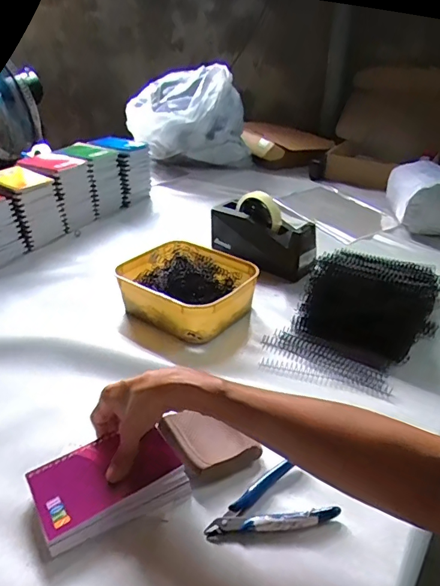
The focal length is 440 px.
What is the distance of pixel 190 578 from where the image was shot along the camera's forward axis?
357mm

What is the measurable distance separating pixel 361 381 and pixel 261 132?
42.13 inches

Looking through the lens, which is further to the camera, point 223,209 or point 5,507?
point 223,209

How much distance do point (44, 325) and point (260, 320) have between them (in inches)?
12.69

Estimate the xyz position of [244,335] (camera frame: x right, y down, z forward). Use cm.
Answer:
(3.7, 6.3, 65.0)

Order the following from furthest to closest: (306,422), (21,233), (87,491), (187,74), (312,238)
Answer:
(187,74) > (21,233) > (312,238) > (87,491) > (306,422)

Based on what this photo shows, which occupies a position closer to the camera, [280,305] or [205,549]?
[205,549]

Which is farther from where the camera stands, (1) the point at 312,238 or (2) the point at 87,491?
(1) the point at 312,238

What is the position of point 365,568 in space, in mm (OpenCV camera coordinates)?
(121, 228, 363)

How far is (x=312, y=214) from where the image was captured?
106.8 centimetres

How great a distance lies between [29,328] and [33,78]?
173.8 centimetres

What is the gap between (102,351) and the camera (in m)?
0.609

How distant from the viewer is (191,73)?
1340 millimetres

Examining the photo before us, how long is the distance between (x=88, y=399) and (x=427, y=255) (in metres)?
0.698

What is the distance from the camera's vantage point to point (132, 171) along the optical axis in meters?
1.090

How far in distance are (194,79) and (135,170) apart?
41.8 centimetres

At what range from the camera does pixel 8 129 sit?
239.2 cm

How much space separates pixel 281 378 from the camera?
0.561 m

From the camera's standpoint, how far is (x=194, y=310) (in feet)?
1.927

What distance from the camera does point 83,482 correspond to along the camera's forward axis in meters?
0.412

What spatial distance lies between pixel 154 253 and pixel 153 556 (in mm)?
478

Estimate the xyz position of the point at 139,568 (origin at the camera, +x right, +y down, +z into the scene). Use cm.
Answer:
(-6.7, 22.8, 36.2)

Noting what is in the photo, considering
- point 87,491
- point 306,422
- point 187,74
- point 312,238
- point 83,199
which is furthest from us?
point 187,74
